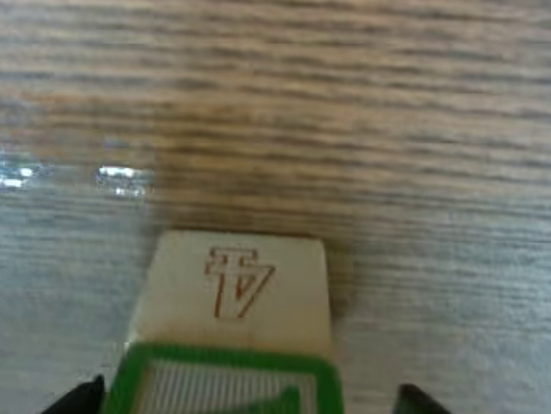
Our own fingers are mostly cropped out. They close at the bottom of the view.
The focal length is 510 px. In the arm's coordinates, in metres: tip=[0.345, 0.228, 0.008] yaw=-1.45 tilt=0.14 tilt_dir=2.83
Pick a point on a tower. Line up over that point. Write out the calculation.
Tower: at (234, 294)
Where the gripper would land: (254, 333)
Offset right in the picture ≈ -0.002 m
Offset up in the picture ≈ 0.025 m
Picture right, in the arm's axes = (cos(yaw), sin(yaw)) = (cos(-1.45), sin(-1.45)) = (0.121, -0.993)
Picture up, in the arm's axes = (-sin(yaw), cos(yaw)) = (0.993, 0.121)
Move = offset right * picture right + offset up * picture up = -0.002 * (0.121, -0.993) + 0.025 * (0.993, 0.121) = (0.025, 0.005) m
Target = tip + move = (0.345, 0.228) + (0.025, 0.005) = (0.370, 0.233) m
Distance to move = sqrt(0.025^2 + 0.005^2) = 0.025 m
Lined up to begin with (within 0.02 m)? 0.025 >= 0.02, so no
